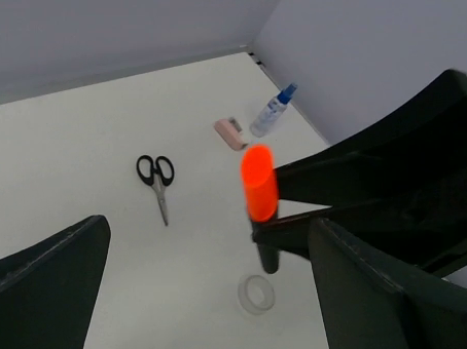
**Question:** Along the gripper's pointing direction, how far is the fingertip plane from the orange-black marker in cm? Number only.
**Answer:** 4.6

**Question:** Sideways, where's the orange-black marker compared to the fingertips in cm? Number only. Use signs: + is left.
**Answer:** -2.3

